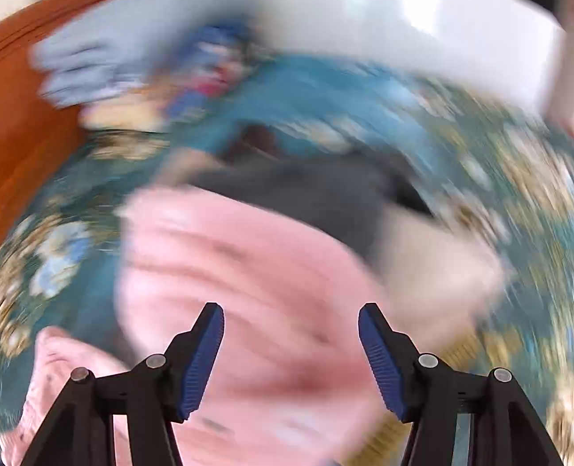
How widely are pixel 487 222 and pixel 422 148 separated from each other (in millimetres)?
216

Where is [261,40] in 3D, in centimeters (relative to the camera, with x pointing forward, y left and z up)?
(102.3, 12.1, 88.4)

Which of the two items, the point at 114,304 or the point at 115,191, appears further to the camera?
the point at 115,191

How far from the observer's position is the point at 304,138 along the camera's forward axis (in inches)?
21.81

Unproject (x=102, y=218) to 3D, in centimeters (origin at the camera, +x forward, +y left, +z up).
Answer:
(47.0, 38.0, 3.1)

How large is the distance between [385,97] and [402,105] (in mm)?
59

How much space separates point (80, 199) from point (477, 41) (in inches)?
57.87

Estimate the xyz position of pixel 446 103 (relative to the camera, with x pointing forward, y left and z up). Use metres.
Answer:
(0.650, -0.473, 0.389)

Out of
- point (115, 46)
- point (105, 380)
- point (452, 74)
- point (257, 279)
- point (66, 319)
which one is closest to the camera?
point (105, 380)

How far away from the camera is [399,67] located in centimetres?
85.6

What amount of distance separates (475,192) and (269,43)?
1.211 m

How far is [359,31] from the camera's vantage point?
3.131 feet

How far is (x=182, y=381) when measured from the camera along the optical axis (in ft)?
0.218

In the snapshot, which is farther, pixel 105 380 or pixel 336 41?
pixel 336 41

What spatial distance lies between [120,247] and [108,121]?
56.4 cm

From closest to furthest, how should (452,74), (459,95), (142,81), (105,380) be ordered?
1. (105,380)
2. (142,81)
3. (459,95)
4. (452,74)

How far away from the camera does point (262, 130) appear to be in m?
0.589

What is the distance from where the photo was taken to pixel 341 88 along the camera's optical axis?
71.1 cm

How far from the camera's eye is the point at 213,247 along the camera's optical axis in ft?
0.688

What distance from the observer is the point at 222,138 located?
0.589 metres

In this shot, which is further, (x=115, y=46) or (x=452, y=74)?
(x=452, y=74)

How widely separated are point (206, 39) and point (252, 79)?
0.217 metres

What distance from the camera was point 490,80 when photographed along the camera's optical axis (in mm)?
798
